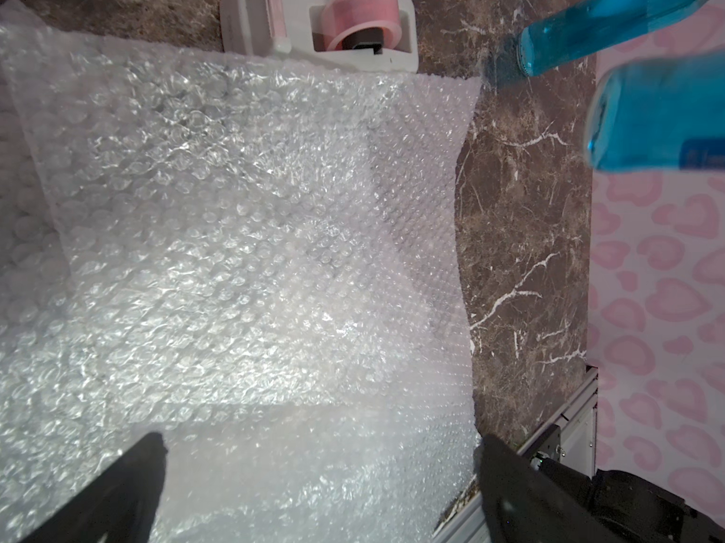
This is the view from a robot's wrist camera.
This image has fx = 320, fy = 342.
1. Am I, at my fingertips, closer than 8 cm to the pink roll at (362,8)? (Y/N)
N
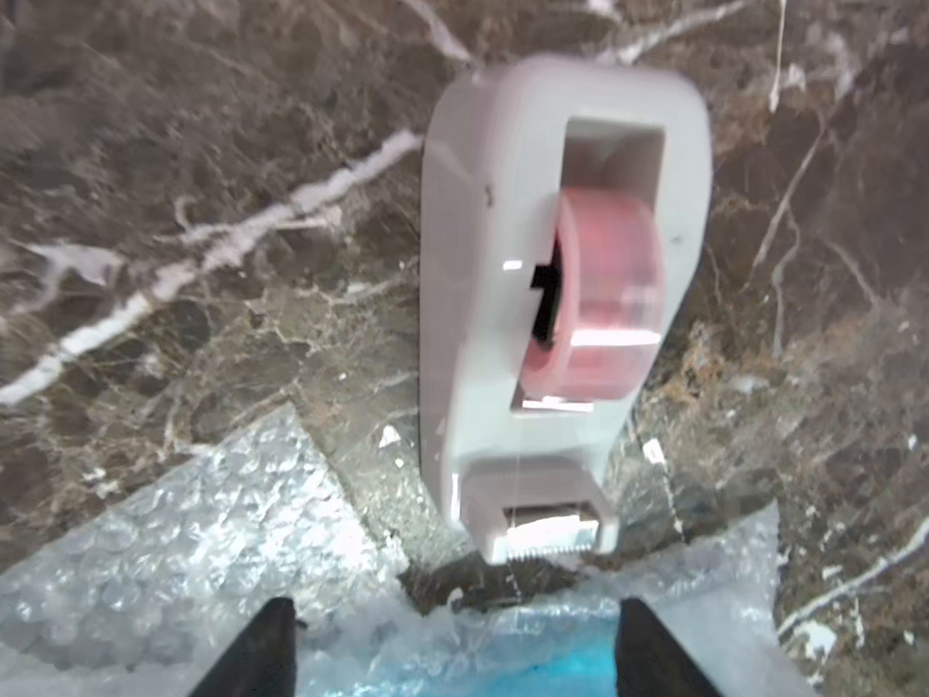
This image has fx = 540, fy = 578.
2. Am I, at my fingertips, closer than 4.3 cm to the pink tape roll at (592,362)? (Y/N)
N
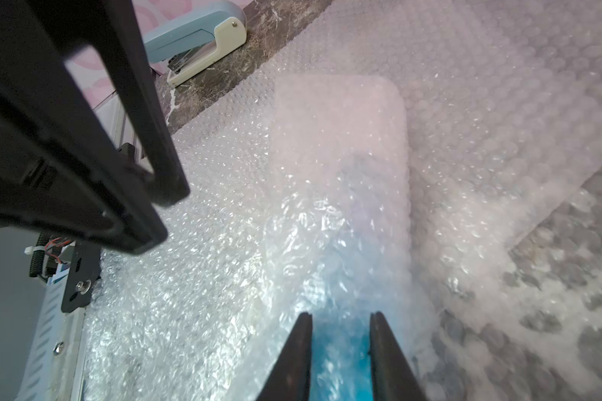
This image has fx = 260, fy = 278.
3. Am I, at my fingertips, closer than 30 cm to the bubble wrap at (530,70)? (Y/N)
Y
